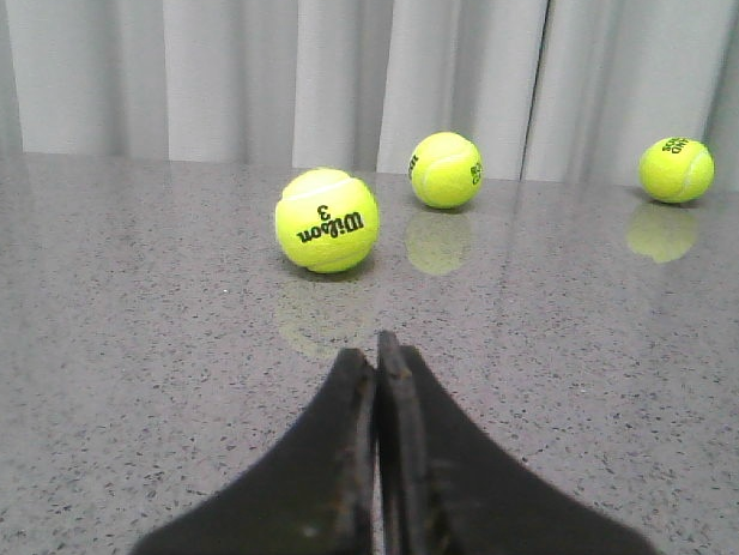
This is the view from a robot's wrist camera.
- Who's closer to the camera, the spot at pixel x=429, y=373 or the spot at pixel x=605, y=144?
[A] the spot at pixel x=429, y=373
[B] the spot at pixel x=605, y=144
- [A]
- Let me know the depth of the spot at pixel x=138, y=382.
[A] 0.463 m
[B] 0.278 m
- [B]
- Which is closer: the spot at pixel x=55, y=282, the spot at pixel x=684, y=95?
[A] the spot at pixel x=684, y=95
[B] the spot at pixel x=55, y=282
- [B]
